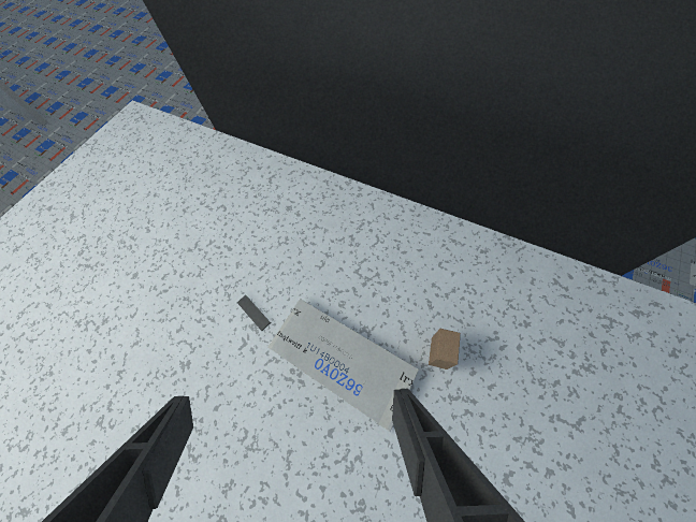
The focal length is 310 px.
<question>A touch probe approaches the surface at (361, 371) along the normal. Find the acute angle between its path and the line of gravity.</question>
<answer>0 deg.</answer>
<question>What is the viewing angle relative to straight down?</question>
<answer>24 deg.</answer>
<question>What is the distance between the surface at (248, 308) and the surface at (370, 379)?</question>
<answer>22.9 centimetres.</answer>
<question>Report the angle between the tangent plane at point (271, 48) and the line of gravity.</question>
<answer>0 deg.</answer>
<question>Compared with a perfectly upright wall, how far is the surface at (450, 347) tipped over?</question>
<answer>90 deg.</answer>
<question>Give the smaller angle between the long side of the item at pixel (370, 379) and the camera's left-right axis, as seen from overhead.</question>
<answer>30 deg.</answer>
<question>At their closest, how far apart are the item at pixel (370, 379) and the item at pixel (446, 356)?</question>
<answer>1.9 centimetres.</answer>
